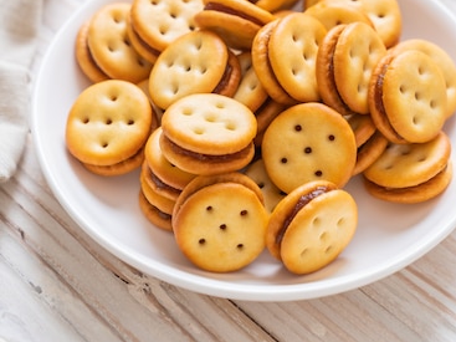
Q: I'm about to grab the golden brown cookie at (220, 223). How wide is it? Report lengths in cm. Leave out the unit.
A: 3.8
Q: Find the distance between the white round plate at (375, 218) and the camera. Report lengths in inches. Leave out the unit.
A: 23.3
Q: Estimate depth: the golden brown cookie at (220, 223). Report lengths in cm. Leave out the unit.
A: 56.0
